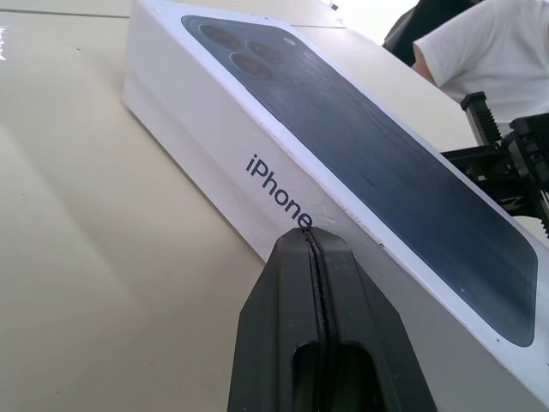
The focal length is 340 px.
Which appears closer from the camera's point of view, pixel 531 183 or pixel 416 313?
pixel 416 313

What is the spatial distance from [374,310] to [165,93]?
0.10 m

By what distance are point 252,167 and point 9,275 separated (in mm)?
72

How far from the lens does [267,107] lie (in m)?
0.11

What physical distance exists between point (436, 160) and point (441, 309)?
0.10 meters

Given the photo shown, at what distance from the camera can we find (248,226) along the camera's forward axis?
4.70 inches

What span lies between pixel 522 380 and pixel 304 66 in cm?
14.4

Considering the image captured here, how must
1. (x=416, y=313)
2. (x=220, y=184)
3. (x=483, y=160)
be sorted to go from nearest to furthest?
1. (x=416, y=313)
2. (x=220, y=184)
3. (x=483, y=160)

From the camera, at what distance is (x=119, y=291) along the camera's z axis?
9.7 cm

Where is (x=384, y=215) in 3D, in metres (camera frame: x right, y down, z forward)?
(0.033, 0.002, 0.099)

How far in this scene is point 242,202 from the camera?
0.12 m

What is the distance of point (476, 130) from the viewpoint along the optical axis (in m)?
0.20

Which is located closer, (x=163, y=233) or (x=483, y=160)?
(x=163, y=233)

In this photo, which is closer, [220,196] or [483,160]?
[220,196]

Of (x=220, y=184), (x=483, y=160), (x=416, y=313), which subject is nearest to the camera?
(x=416, y=313)

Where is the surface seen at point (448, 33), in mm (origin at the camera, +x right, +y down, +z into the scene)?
(422, -422, 808)

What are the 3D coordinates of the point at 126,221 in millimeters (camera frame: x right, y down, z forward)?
(-50, 5, 113)

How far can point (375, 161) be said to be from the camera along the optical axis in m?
0.13

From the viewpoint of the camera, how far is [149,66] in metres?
0.12

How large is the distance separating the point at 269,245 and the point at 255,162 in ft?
0.10

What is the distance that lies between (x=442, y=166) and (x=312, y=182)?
0.306ft

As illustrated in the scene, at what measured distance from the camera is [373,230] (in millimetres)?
90

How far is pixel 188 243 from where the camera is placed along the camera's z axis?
0.12 m
